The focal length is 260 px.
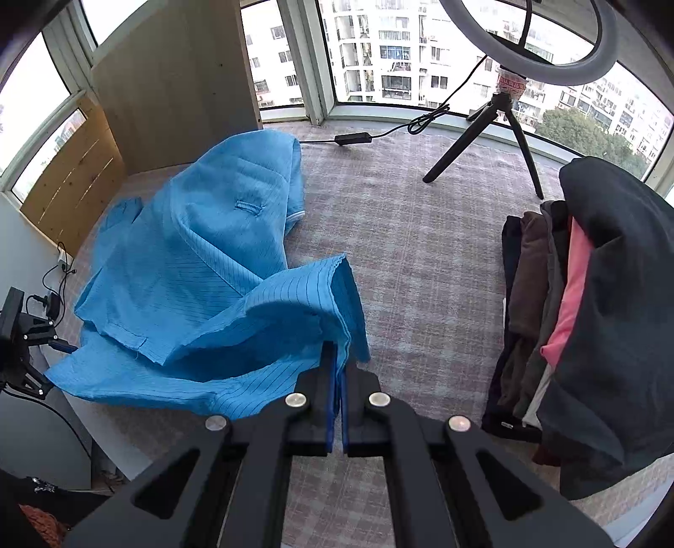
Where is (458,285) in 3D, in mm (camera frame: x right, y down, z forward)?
(135, 6, 273)

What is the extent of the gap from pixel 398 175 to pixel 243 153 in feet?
0.747

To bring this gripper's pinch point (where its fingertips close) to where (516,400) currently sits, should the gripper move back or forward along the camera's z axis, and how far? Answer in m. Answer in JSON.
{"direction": "forward", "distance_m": 0.030}

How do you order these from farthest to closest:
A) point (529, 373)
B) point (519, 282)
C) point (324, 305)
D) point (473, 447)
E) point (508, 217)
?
point (508, 217) → point (519, 282) → point (529, 373) → point (324, 305) → point (473, 447)

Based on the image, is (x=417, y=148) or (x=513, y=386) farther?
(x=417, y=148)

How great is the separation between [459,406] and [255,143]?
40.2cm

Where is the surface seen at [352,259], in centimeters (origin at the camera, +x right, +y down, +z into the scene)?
(1.6, -2.6, 30.8)

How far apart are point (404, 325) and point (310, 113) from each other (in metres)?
0.439

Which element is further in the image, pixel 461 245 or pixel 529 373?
pixel 461 245

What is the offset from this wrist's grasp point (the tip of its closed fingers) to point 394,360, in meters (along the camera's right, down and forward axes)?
(0.054, 0.044, 0.119)

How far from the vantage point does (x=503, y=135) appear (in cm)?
37.6

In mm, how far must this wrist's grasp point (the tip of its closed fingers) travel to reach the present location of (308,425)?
64

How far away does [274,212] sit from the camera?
28.2 cm

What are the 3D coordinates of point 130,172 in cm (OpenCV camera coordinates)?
(-64.1, -33.2, 54.8)

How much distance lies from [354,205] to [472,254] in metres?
0.170

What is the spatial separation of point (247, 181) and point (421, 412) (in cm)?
32.5

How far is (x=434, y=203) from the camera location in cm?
33.1

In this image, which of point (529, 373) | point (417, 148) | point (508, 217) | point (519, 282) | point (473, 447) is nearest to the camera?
point (473, 447)

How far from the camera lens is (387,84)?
39.6 centimetres

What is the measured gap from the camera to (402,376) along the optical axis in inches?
9.44

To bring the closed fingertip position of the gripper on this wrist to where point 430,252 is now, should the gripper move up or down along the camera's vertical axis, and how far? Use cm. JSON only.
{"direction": "up", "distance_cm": 7.0}

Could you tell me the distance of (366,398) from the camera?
0.243 ft

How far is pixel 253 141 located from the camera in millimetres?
307

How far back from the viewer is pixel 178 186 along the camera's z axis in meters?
0.286

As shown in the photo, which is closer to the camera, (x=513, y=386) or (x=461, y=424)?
(x=461, y=424)

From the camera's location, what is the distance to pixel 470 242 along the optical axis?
29.6 centimetres

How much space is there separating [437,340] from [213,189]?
320 mm
